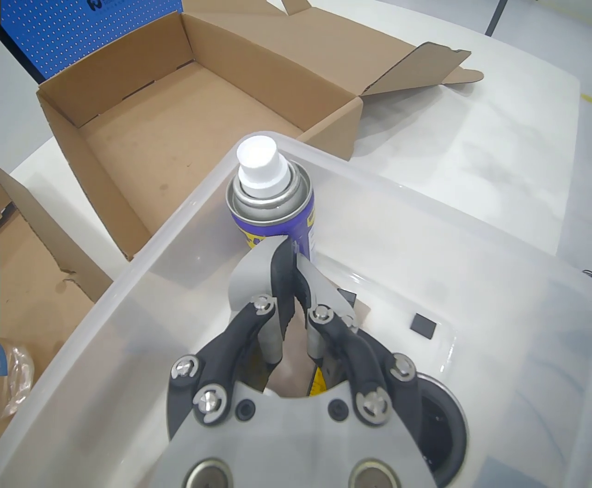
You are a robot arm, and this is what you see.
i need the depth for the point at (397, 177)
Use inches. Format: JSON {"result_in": 9.0}
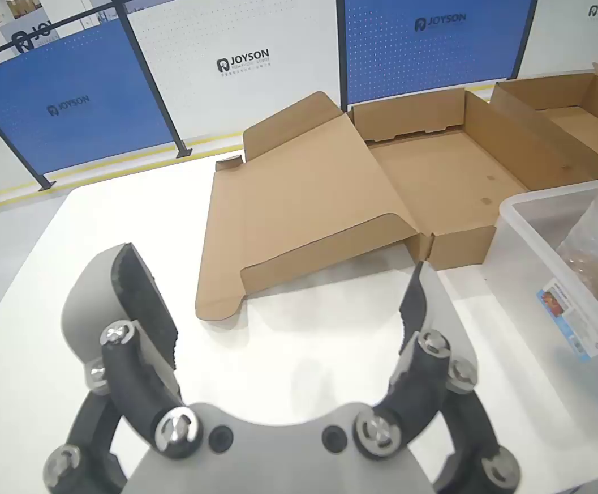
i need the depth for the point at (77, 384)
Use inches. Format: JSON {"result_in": 10.9}
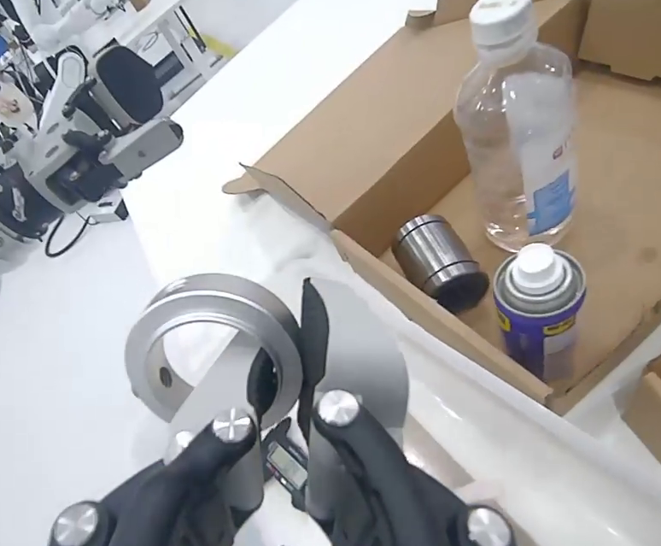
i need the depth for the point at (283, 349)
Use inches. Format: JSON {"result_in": 4.4}
